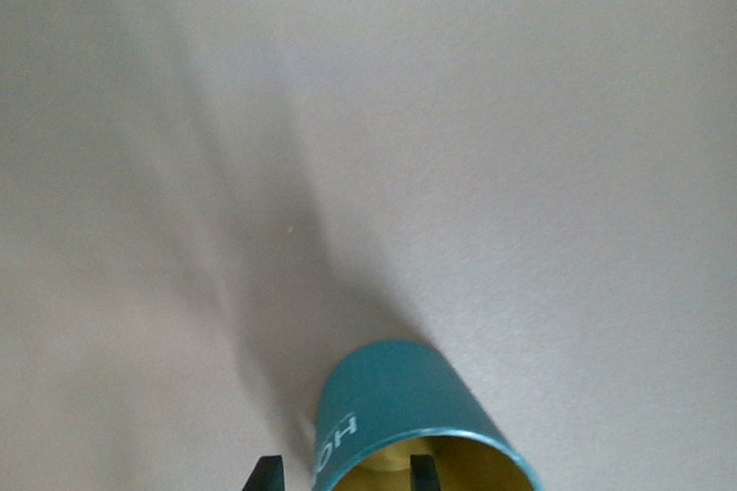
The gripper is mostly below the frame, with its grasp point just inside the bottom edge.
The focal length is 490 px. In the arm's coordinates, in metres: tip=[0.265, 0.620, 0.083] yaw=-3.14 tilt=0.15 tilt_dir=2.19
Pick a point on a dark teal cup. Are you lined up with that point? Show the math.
Dark teal cup: at (396, 402)
Spot straight below the gripper: (341, 380)
Error right in the picture: about 0.019 m
Error up in the picture: about 0.021 m, after correcting for the viewing angle (in raw pixels, the point is below the landing spot)
Picture right, in the arm's axes = (cos(yaw), sin(yaw)) = (cos(-3.14), sin(-3.14)) = (-1.000, -0.002)
Picture up, in the arm's axes = (-sin(yaw), cos(yaw)) = (0.002, -1.000)
Move = error right * picture right + error up * picture up = 0.019 * (-1.000, -0.002) + 0.021 * (0.002, -1.000) = (-0.019, -0.021) m
Target = tip + move = (0.265, 0.620) + (-0.019, -0.021) = (0.246, 0.599) m
Length of the move = sqrt((-0.019)^2 + (-0.021)^2) = 0.028 m
Lined up (within 0.02 m)? 0.028 >= 0.02, so no
